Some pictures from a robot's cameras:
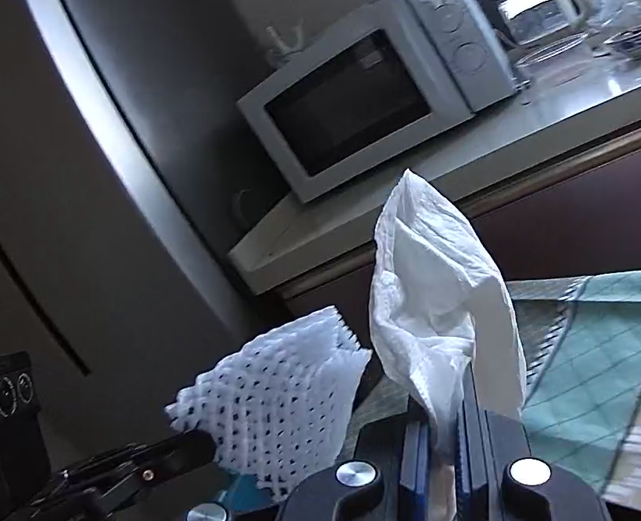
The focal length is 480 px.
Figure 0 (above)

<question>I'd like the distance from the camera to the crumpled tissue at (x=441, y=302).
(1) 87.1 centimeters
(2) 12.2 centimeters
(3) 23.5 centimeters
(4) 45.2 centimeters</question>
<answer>(2)</answer>
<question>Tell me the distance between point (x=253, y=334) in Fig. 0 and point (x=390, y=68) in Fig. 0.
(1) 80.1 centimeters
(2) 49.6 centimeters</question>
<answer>(2)</answer>
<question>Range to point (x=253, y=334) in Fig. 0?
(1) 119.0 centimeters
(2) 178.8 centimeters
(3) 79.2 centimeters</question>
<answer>(3)</answer>
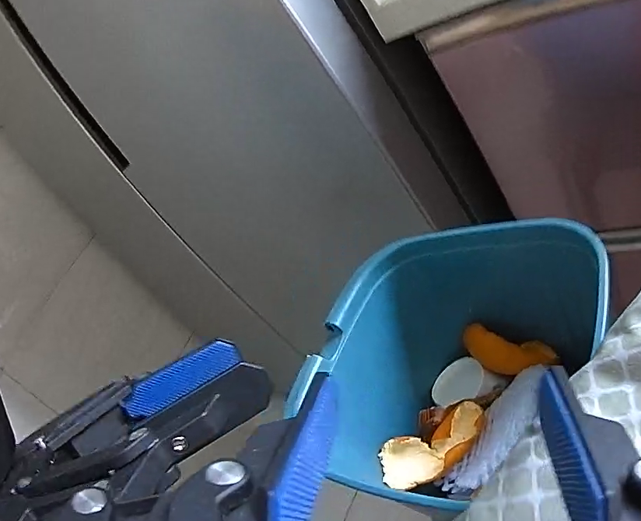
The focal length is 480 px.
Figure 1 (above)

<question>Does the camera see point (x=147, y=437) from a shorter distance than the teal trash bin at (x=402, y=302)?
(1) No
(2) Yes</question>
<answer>(2)</answer>
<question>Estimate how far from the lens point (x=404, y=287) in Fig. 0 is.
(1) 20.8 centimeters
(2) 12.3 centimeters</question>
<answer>(2)</answer>
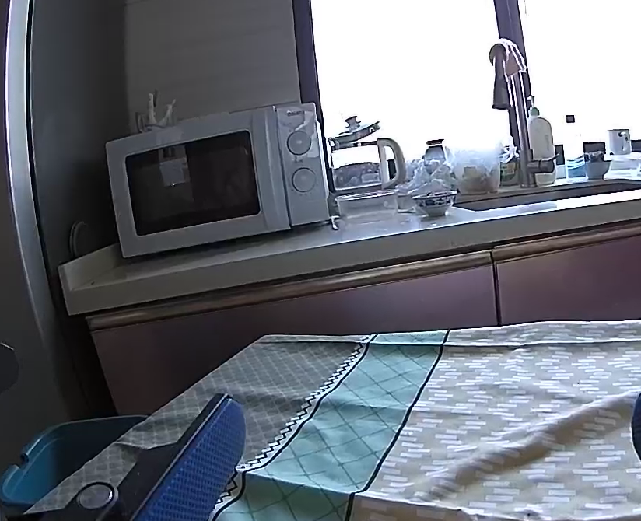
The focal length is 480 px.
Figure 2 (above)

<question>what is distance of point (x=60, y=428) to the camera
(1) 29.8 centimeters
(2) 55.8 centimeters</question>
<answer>(2)</answer>
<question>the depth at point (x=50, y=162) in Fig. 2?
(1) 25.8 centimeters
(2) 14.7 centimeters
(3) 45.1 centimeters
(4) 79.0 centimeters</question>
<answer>(4)</answer>
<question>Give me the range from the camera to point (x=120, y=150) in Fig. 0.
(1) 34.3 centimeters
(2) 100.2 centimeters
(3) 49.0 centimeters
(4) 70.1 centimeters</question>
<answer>(4)</answer>
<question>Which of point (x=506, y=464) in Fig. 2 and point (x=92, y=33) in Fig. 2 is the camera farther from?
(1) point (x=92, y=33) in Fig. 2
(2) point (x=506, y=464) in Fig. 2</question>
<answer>(1)</answer>
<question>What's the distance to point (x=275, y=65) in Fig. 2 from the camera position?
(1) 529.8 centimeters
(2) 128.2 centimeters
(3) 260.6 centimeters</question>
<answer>(2)</answer>
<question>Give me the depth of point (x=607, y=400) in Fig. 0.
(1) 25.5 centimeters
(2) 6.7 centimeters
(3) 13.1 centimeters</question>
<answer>(1)</answer>
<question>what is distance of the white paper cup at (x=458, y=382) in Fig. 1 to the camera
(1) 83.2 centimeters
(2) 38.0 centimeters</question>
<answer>(2)</answer>
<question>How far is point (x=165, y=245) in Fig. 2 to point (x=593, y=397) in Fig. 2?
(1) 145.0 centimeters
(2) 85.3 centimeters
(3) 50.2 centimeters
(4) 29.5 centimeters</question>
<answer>(2)</answer>
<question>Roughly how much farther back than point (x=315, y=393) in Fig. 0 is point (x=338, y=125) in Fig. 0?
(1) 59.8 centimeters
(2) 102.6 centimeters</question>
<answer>(1)</answer>
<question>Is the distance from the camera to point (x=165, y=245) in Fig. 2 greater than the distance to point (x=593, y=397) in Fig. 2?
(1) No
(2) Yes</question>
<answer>(2)</answer>
